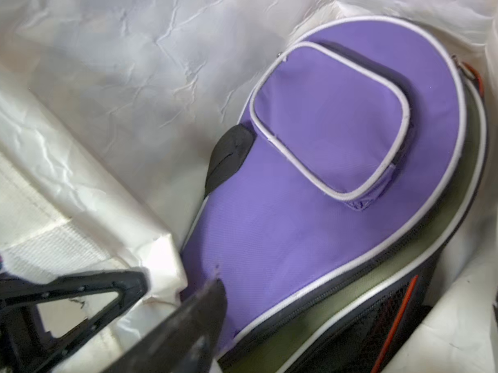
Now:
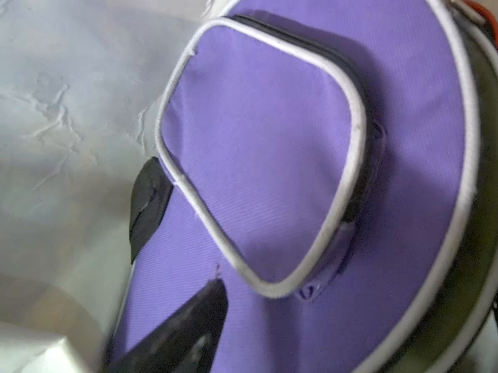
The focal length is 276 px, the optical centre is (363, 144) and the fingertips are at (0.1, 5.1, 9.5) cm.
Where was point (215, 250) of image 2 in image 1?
[293, 179]
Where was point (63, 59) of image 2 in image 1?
[213, 46]
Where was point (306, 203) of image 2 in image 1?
[368, 153]
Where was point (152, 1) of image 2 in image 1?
[268, 21]
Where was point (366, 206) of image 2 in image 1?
[402, 159]
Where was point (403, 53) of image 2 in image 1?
[429, 85]
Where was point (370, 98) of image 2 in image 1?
[411, 105]
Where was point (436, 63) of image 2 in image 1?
[447, 94]
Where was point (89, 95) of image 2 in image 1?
[212, 72]
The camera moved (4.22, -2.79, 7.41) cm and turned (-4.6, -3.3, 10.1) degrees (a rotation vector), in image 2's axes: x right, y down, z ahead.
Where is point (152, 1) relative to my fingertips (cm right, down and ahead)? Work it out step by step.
In image 1: (268, 21)
Lens distortion: small
Without the rotation = (268, 21) rotated by (4.6, 3.3, -10.1) degrees = (260, 14)
Disparity in x = 260 - 152 = 108 px
Pixels from centre = 260 - 363 = -103 px
Depth = (focal length * move right - pixels from centre * move ahead) / disparity = (276 * 4.22 - (-103) * 7.41) / 108 = (1164.72 - (-763.23)) / 108 = 1927.95 / 108 = 17.9 cm
Right of the camera ~ -13.7 cm
Down from the camera ~ -8.7 cm
Offset = (right, down, depth) - fingertips = (-13.7, -8.7, 17.9) - (0.1, 5.1, 9.5) = (-13.8, -13.8, 8.4) cm
Between the fingers? no
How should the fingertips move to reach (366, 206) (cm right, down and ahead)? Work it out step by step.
In image 1: (402, 159)
Lens distortion: small
Without the rotation = (402, 159) rotated by (4.6, 3.3, -10.1) degrees = (418, 128)
Disparity in y = 128 - 206 = -78 px
Pixels from centre = 128 - 144 = -16 px
Depth = (focal length * move down - pixels from centre * move ahead) / disparity = (276 * (-2.79) - (-16) * 7.41) / (-78) = (-770.04 - (-118.56)) / (-78) = -651.48 / (-78) = 8.4 cm
Right of the camera = (x - centre x) * depth / focal length = (366 - 363) * 8.4 / 276 = 0.1 cm
Down from the camera = (y - centre y) * depth / focal length = (206 - 144) * 8.4 / 276 = 1.9 cm
Offset = (right, down, depth) - fingertips = (0.1, 1.9, 8.4) - (0.1, 5.1, 9.5) = (0.0, -3.2, -1.1) cm
Between the fingers? no
